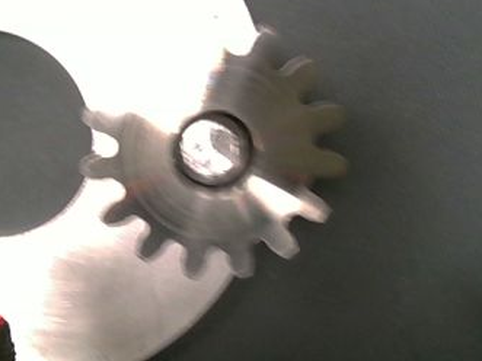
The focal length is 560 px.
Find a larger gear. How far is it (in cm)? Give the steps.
Position in the image: (219, 179)
Endpoints: (109, 222), (342, 113)
Size in the image = sqrt((342 - 109)^2 + (222 - 113)^2) = 257 px
Actual size: about 5.1 cm
Depth = focal length * actual size / size in the image = 560 * 5.1 / 257 = 11.1 cm
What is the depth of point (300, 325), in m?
0.154
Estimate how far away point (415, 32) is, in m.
0.142
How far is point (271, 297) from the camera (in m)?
0.152
